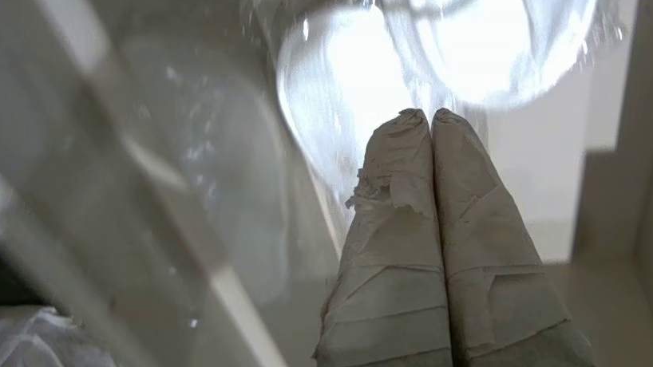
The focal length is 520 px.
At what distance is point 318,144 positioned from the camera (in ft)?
1.124

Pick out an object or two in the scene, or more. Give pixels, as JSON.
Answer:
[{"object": "wrapped white slippers", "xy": [493, 13]}]

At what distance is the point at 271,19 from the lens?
0.306m

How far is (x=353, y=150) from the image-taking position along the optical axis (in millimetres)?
337

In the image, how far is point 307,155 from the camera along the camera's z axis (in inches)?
13.98

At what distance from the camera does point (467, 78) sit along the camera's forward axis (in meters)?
0.279

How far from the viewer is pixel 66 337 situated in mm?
676

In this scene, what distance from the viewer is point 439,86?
0.290 metres
